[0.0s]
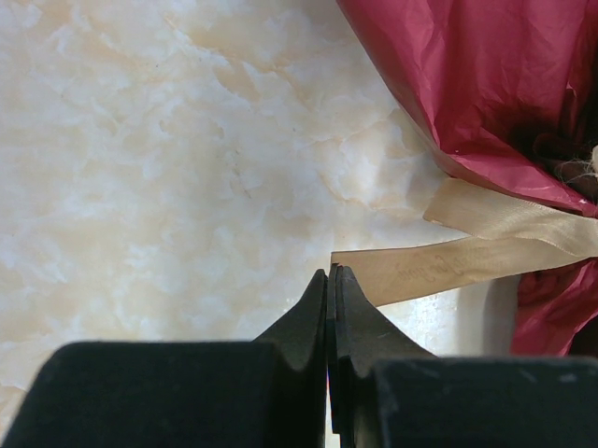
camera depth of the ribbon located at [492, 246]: 8 in
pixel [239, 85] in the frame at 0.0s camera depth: 9 in
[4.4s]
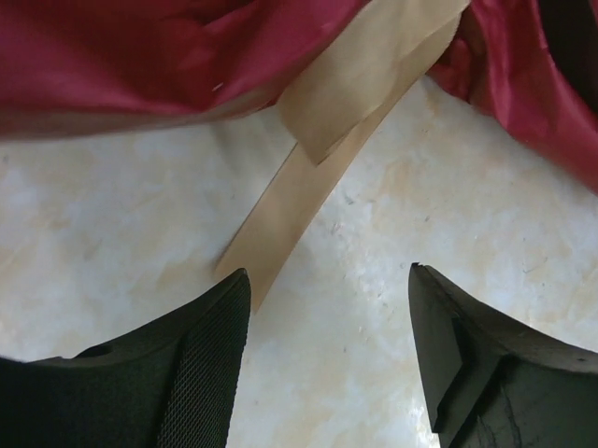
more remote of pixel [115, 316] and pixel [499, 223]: pixel [499, 223]
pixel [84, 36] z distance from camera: 3 in
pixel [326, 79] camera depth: 5 in
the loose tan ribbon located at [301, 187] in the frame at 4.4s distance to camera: 8 in
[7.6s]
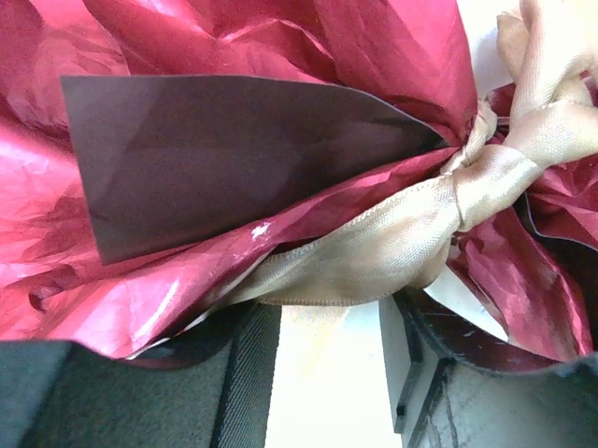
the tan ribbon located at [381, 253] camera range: 4 in
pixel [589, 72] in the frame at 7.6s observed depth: 3 in
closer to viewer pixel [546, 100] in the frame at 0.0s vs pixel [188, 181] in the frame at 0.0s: pixel [546, 100] in the frame at 0.0s
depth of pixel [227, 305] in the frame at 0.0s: 10 in
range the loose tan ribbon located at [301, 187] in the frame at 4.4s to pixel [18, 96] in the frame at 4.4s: 5 in
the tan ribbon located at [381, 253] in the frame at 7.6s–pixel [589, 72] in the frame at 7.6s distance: 2 in
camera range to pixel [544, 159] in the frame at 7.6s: 3 in
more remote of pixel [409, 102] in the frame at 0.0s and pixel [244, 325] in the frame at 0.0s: pixel [244, 325] in the frame at 0.0s
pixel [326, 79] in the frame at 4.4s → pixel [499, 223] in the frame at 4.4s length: 6 in
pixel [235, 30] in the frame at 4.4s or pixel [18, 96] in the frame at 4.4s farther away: pixel [235, 30] in the frame at 4.4s
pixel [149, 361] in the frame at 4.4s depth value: 3 in
